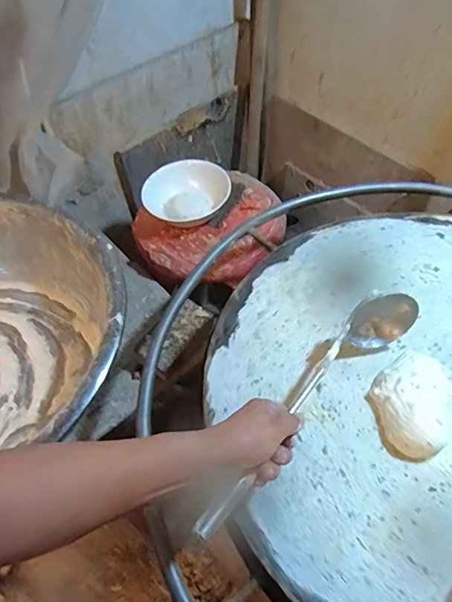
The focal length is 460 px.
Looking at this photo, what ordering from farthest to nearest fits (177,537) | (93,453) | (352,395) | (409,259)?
1. (177,537)
2. (409,259)
3. (352,395)
4. (93,453)

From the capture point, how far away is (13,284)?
3.215 feet

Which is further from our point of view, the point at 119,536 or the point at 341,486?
the point at 119,536

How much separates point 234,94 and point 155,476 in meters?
1.127

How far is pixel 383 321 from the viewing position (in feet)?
1.988

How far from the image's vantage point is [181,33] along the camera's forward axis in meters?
1.071

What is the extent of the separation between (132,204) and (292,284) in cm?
67.8

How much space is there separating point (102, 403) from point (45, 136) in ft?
1.855

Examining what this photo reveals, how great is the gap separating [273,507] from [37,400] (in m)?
0.504

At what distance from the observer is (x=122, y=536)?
1.277 metres

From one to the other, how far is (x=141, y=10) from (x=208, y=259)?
1.961 ft

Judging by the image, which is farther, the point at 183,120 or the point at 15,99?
the point at 183,120

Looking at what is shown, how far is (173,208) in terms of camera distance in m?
1.016

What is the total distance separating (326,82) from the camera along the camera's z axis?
3.706 feet

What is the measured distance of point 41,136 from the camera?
3.126 feet

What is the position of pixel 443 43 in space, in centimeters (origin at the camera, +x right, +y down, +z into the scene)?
(41.6, -49.2, 88.6)

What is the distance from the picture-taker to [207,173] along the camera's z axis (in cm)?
103.2

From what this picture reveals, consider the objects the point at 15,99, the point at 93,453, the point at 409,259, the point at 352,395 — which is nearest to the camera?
the point at 93,453

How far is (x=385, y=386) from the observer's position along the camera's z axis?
0.561m

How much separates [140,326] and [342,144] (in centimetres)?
70.0

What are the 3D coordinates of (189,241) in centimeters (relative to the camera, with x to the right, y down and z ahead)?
(-7.6, -12.3, 95.6)

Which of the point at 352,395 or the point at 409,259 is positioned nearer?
the point at 352,395

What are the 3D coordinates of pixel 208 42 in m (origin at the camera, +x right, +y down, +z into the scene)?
(-0.043, -0.634, 1.137)
